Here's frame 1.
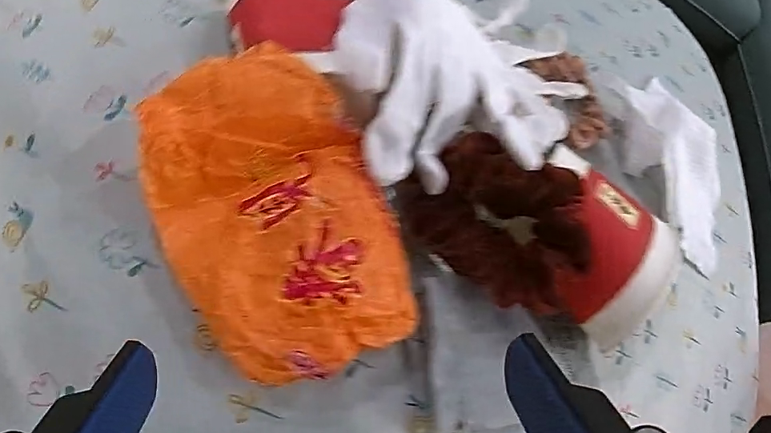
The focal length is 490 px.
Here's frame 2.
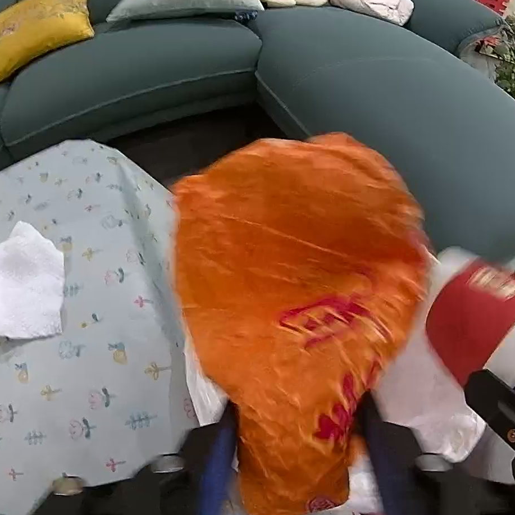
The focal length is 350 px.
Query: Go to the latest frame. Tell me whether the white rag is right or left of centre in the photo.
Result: left
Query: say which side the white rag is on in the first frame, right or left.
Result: right
